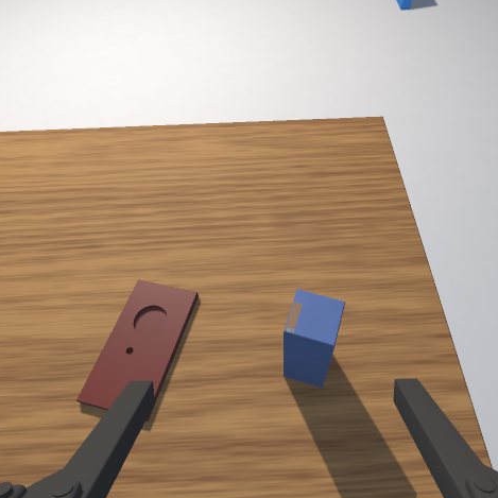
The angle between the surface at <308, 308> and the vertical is 90 deg.
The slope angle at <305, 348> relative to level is 90 deg.
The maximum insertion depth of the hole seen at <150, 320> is 0.4 cm.
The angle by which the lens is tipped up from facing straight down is 35 deg.
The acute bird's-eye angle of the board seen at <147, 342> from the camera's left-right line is 74 deg.
